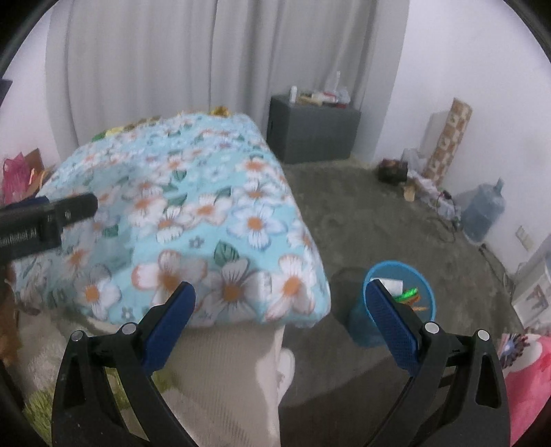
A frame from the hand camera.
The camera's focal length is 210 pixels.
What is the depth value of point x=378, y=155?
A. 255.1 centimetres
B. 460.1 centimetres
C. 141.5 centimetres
C
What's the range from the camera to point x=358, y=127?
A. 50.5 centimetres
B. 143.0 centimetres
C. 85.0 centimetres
B
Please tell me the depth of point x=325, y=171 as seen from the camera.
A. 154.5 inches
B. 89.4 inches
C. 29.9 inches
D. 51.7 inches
D
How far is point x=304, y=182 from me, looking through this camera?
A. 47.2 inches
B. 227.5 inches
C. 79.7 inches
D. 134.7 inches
A
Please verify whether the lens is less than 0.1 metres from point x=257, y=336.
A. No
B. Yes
A
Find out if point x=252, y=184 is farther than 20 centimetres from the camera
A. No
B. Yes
B
